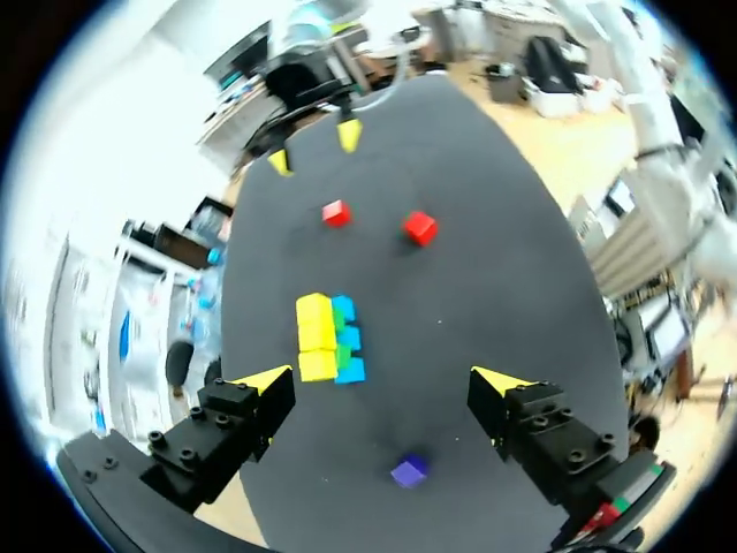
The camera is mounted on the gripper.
Which one is deeper in the image, point column 319, row 239 or point column 424, row 240?
Answer:
Point column 319, row 239 is further away.
Check which of point column 340, row 182 and point column 387, row 446 is farther from the camera.
Answer:
Farther: point column 340, row 182
Can you see whether point column 522, row 144 or point column 375, row 454 is farther from the camera?
Answer:
Point column 522, row 144 is further.
Please tell me the depth of point column 196, row 334 as seen from the camera.
Answer:
109.7 centimeters, roughly.
How far do you reckon point column 522, row 144 is from point column 424, row 240?
Answer:
Just about 141.0 centimeters.
